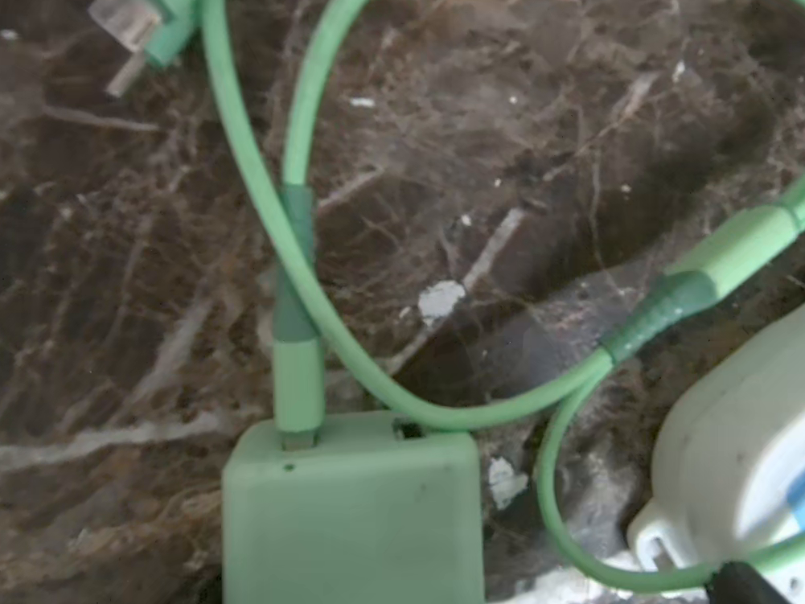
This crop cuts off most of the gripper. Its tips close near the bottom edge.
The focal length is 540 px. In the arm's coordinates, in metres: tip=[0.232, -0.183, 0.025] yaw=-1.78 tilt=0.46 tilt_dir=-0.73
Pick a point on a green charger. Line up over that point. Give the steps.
Green charger: pixel (351, 585)
Going straight down, the gripper lands at: (467, 603)
Error right in the picture ≈ -0.020 m
Error up in the picture ≈ 0.011 m
Picture right, in the arm's axes = (cos(yaw), sin(yaw)) = (cos(-1.78), sin(-1.78)) = (-0.208, -0.978)
Picture up, in the arm's axes = (-sin(yaw), cos(yaw)) = (0.978, -0.208)
Move = error right * picture right + error up * picture up = -0.020 * (-0.208, -0.978) + 0.011 * (0.978, -0.208) = (0.015, 0.017) m
New position = tip + move = (0.232, -0.183) + (0.015, 0.017) = (0.247, -0.166) m
Distance to move = sqrt(0.015^2 + 0.017^2) = 0.023 m
Lined up before the move (within 0.02 m)? 0.023 >= 0.02, so no
